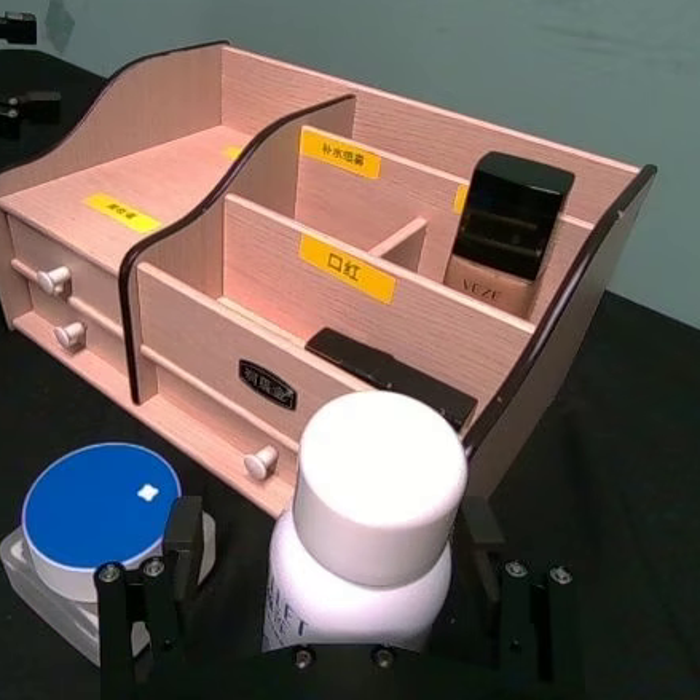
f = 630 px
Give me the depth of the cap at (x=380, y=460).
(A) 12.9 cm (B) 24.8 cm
A

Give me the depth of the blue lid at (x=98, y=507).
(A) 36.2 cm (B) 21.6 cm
B

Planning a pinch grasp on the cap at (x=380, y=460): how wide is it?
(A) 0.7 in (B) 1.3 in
B

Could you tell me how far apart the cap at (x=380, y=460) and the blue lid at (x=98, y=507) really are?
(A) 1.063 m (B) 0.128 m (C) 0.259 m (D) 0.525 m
B

